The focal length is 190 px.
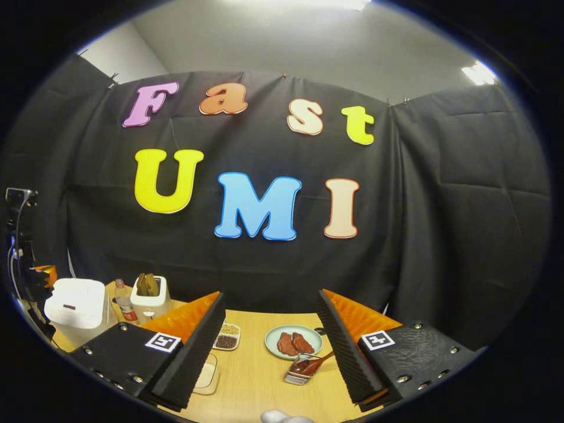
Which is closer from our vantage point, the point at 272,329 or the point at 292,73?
the point at 272,329

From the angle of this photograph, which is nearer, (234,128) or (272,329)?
(272,329)

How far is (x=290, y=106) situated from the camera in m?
0.811

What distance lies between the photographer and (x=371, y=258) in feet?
2.911

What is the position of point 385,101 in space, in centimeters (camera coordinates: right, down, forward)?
(73.6, -86.7, 96.8)

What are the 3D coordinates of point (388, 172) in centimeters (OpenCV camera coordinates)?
(59.6, -24.7, 92.3)

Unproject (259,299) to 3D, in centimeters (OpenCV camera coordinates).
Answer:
(-9.9, 45.8, 78.8)

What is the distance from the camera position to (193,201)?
729mm

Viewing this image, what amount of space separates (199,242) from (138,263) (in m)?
0.352

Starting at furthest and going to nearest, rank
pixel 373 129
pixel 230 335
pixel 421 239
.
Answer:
pixel 373 129 > pixel 421 239 > pixel 230 335

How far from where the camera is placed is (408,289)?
0.691 meters

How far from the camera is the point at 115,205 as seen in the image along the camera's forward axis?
644 mm

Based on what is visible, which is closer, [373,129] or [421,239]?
[421,239]

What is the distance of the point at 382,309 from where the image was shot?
0.797 m

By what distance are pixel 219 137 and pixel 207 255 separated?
583 mm

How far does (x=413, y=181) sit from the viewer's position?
0.830 meters

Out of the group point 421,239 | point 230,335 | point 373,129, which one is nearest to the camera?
point 230,335

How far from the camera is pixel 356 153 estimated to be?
2.891ft

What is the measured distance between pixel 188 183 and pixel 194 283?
502 mm

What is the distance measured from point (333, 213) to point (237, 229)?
43.3 cm

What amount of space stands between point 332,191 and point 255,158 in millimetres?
380

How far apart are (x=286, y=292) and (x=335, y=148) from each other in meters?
0.807

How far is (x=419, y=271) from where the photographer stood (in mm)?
683
